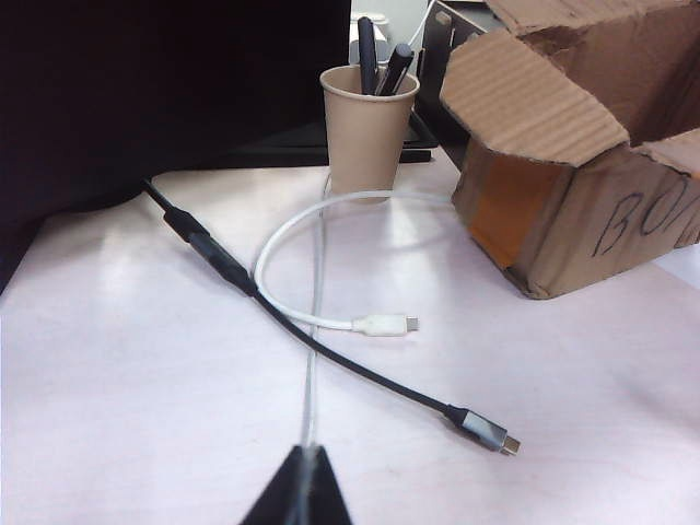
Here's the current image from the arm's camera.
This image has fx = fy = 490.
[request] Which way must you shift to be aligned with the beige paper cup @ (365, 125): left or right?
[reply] From what I can see, right.
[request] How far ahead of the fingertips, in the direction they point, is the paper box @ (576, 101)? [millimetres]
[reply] I'd say 185 millimetres.
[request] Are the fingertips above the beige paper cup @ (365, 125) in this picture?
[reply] No.
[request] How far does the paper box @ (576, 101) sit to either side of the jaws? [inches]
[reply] Just about 4.4 inches to the right.
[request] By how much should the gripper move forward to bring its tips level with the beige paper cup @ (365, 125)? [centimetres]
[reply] It's 29.9 centimetres.
